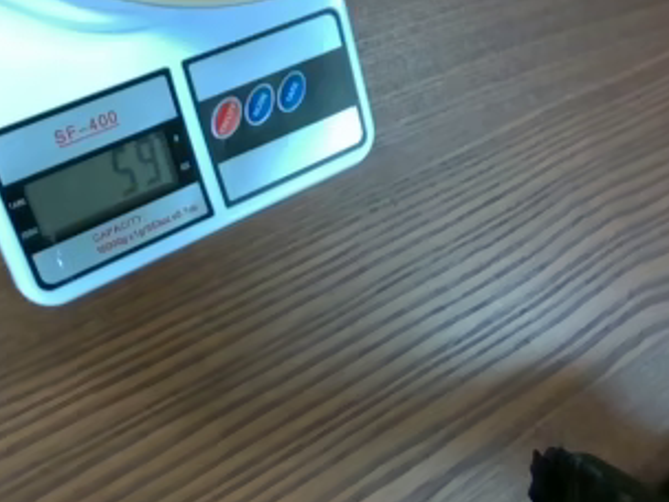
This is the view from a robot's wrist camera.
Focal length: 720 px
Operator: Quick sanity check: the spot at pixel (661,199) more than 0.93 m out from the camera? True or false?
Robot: False.
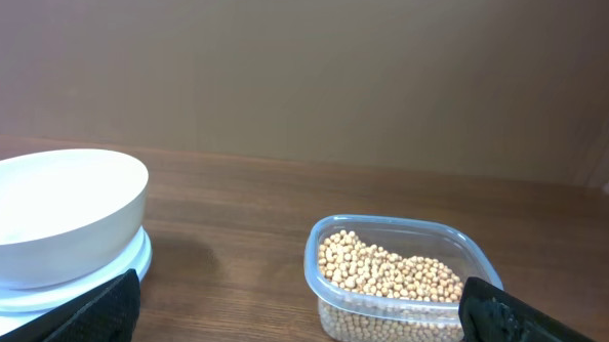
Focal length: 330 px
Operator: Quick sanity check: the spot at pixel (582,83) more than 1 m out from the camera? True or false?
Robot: False.
